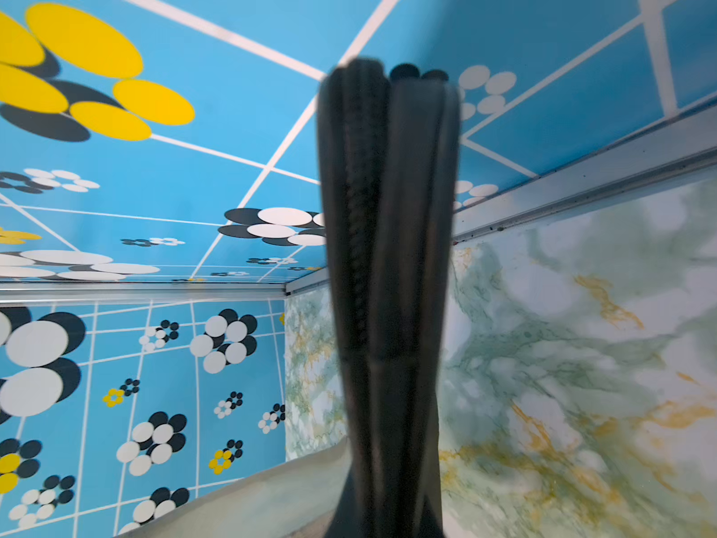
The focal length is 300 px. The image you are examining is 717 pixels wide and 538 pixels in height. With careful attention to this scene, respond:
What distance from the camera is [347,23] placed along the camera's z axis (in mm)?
118

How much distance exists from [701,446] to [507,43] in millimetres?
200

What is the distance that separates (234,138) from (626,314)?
254mm

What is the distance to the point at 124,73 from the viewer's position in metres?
0.141

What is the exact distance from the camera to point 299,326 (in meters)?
0.601

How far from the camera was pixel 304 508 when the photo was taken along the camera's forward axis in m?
0.262

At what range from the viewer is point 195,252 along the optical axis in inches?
17.44

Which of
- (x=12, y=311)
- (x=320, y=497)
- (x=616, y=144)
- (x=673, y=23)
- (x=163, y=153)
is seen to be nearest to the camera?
(x=320, y=497)

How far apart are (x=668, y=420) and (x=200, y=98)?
28.9 centimetres

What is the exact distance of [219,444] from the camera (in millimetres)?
697

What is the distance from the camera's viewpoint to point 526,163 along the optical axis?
0.684ft

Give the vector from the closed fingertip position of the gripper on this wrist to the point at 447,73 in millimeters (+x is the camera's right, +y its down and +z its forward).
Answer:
(38, -135, 43)

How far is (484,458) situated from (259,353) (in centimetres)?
62.1

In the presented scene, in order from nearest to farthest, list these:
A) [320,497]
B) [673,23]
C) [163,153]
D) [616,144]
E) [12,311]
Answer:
1. [320,497]
2. [673,23]
3. [616,144]
4. [163,153]
5. [12,311]

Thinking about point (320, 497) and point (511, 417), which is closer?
point (320, 497)

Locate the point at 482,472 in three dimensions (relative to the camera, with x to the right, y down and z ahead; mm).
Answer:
(101, 152, 240)

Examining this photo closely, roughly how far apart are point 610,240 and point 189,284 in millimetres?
715

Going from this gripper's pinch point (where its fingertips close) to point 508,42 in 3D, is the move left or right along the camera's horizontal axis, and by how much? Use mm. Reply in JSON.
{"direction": "right", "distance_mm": 59}

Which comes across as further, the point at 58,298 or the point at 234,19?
the point at 58,298

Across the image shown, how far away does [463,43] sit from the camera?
0.125m

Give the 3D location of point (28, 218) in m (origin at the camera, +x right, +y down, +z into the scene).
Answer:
(-0.312, -0.045, 0.297)

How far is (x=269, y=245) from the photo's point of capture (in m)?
0.424

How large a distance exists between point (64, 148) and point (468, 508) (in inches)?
15.07

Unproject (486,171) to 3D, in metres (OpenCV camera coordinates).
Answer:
(0.094, -0.067, 0.216)

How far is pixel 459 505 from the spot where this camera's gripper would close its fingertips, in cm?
23.1

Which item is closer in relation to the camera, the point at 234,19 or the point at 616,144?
the point at 234,19

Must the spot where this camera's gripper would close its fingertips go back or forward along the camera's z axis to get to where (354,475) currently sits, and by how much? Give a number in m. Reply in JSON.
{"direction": "back", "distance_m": 0.035}
